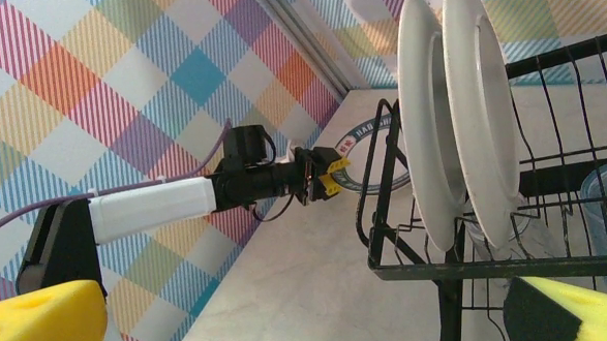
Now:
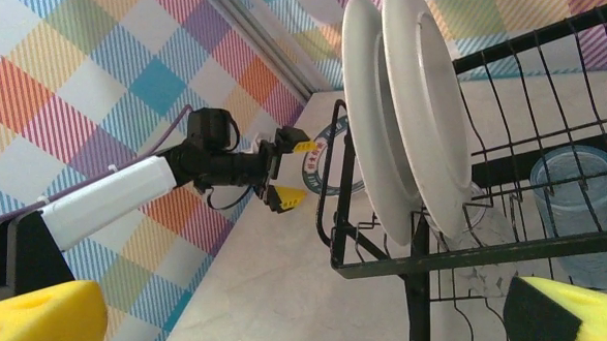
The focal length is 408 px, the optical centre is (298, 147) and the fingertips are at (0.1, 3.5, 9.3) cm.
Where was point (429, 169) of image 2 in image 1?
[481, 175]
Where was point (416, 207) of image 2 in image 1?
[459, 213]
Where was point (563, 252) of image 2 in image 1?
out of view
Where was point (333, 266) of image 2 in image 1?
[370, 266]
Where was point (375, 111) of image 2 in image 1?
[427, 112]
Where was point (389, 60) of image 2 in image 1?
[447, 62]
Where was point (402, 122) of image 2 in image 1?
[457, 125]
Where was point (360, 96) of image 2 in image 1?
[413, 97]
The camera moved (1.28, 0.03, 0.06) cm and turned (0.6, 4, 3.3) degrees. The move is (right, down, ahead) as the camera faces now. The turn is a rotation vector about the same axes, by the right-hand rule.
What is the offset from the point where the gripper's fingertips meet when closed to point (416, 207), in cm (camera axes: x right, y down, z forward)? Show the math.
Match in image 1: (459, 213)
Lens distortion: small, but the point shifts too little to triangulate reliably
Depth ~ 31.5 cm
Right of the camera = (x - centre x) * depth / focal length = (416 - 298) * 31.5 / 408 = 9.1 cm
Down from the camera = (y - centre y) * depth / focal length = (207 - 147) * 31.5 / 408 = 4.6 cm
From the fingertips = (right, down, depth) - fingertips = (9.1, 4.6, 31.5) - (0.1, 3.5, 9.3) = (9.0, 1.1, 22.2) cm
If I closed now, would that point be between the fingertips? no
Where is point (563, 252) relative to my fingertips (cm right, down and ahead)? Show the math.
Match in image 1: out of view, so can't triangulate
Depth ~ 24.6 cm
Right of the camera ~ 16.2 cm
Down from the camera ~ 6.5 cm
From the fingertips = (right, down, depth) - fingertips = (16.2, 6.5, 24.6) - (0.1, 3.5, 9.3) = (16.1, 3.0, 15.3) cm
If I closed now, would that point be between the fingertips? no
